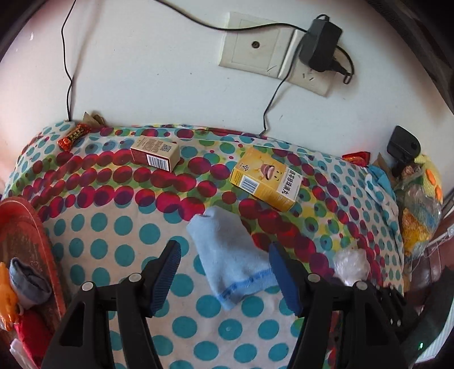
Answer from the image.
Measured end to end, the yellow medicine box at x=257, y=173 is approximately 8 centimeters.
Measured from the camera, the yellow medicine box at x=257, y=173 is 21 centimeters away.
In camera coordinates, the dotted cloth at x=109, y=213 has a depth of 18 centimeters.
